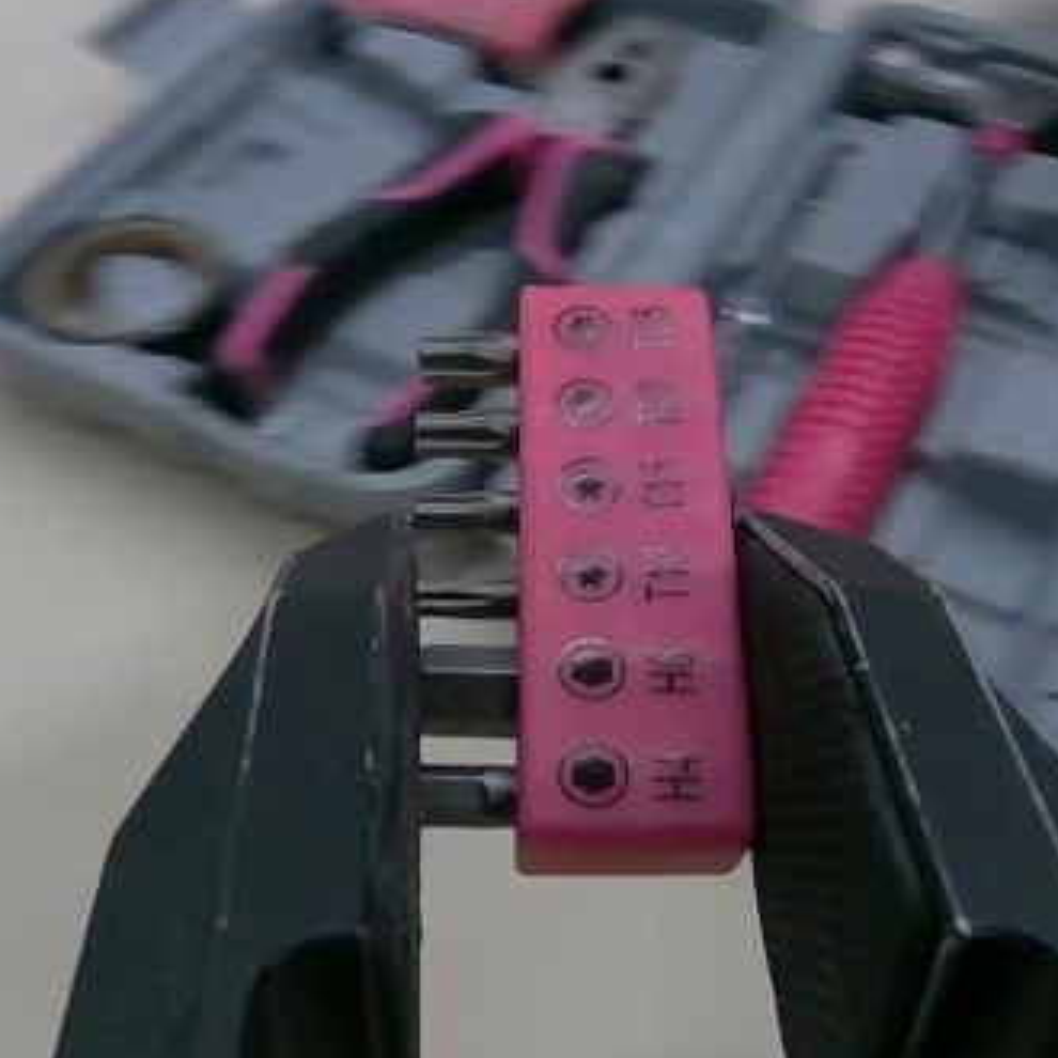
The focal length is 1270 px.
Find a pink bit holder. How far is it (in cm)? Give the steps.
Pixel: (629, 585)
Edges: (520, 580), (735, 580)
Apparent span = 735 - 520 = 215 px
Actual span ≈ 1.6 cm
Distance from the camera = focal length * actual span / apparent span = 1270 * 1.6 / 215 = 9.5 cm
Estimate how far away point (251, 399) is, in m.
0.240
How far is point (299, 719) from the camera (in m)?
0.067
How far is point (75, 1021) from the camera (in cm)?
5.7
